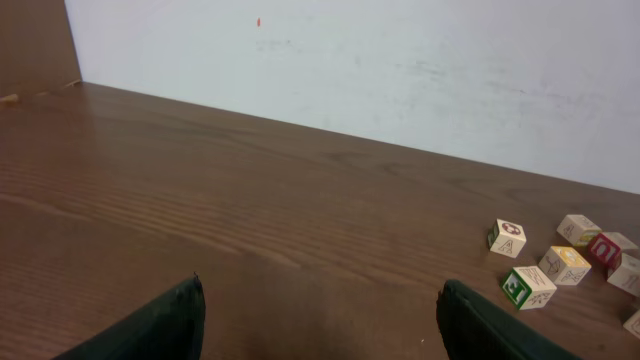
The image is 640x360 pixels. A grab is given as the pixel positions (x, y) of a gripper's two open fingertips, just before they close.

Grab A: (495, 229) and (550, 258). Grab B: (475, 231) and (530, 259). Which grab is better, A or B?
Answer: B

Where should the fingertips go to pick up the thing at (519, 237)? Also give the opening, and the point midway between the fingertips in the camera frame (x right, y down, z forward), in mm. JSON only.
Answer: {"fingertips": [[480, 237], [524, 251]], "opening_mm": 52, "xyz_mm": [217, 76, 389]}

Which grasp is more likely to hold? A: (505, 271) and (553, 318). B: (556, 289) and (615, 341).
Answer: A

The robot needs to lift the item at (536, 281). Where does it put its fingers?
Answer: [[496, 275], [551, 313]]

